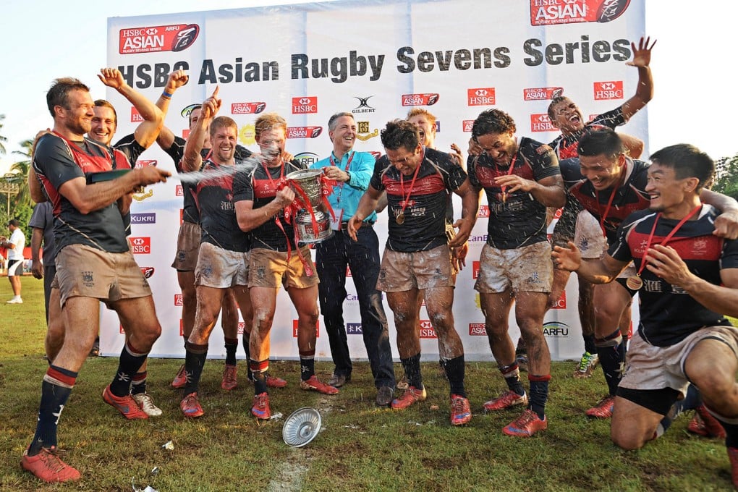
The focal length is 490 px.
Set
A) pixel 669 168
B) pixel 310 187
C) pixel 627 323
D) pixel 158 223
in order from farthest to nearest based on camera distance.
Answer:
pixel 158 223 → pixel 627 323 → pixel 310 187 → pixel 669 168

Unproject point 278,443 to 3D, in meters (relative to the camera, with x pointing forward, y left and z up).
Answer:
(3.44, 0.64, -1.39)

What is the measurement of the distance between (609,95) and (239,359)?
5.83 meters

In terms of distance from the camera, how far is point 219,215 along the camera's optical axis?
14.3 ft

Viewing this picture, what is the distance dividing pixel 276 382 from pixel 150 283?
9.24ft

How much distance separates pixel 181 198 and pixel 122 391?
135 inches

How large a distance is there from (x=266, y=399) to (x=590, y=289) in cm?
325

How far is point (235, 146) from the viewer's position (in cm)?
458

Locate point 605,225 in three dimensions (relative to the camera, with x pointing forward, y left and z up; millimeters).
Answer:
(3969, -1921, 167)

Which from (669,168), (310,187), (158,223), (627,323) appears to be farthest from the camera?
(158,223)

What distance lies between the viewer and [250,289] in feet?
13.8

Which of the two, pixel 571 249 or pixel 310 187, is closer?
pixel 571 249

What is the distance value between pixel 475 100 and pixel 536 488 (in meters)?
4.89

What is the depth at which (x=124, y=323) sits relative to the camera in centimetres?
371

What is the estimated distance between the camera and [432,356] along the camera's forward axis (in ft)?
21.0

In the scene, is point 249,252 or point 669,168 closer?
point 669,168

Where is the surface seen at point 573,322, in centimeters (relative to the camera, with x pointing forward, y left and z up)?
(621, -259, -97)

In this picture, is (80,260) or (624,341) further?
(624,341)

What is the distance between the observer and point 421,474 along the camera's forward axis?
9.50 feet

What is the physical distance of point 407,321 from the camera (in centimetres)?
422

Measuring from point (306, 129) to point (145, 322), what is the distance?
3.73 meters

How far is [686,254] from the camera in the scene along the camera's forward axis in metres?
2.91

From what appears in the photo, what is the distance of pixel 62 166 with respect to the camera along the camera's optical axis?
3.12 metres
